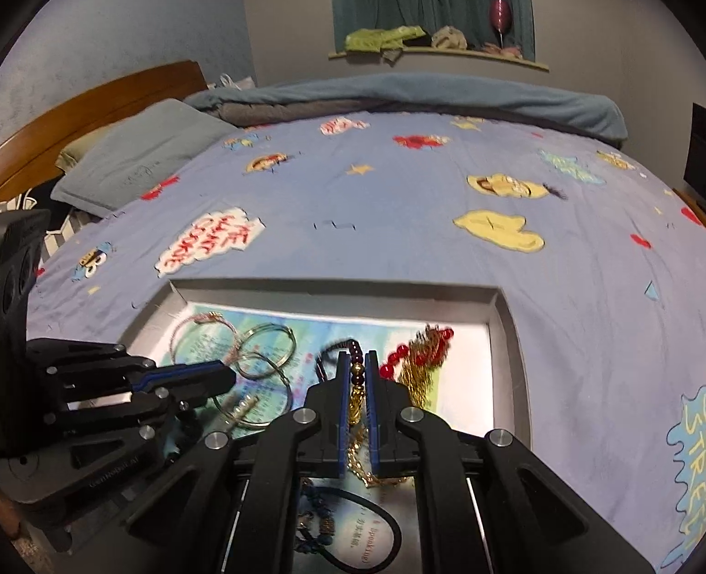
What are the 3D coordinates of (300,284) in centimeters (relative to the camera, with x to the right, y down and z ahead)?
(-3.7, -0.2, 20.0)

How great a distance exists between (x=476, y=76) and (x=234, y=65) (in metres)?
1.74

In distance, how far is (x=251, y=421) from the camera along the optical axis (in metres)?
0.15

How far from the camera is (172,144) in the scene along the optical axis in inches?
28.71

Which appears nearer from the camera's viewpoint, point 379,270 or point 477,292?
point 477,292

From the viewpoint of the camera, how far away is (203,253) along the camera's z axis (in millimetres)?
318

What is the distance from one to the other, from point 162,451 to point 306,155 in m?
0.59

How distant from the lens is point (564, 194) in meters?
0.32

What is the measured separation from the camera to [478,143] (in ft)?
1.70

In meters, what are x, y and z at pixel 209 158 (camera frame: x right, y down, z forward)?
(-0.416, -0.374, 0.681)

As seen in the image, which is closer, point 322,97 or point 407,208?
point 407,208

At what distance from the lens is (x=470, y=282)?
216 mm

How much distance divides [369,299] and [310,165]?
39.9cm

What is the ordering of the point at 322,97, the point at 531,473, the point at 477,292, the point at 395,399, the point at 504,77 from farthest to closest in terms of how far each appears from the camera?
the point at 504,77 > the point at 322,97 > the point at 477,292 > the point at 395,399 > the point at 531,473

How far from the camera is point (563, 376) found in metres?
0.14

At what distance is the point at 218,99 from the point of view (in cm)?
95.5

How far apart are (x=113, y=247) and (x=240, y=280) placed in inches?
16.11

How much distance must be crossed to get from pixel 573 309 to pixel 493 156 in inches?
15.45

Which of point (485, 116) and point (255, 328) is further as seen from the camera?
point (485, 116)

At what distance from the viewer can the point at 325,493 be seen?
0.384 ft

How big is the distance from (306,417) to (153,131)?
44.42 inches

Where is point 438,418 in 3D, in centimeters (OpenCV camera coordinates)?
(2.6, 4.0, 7.7)

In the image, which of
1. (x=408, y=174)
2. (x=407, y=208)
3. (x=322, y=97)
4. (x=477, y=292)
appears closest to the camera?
(x=477, y=292)
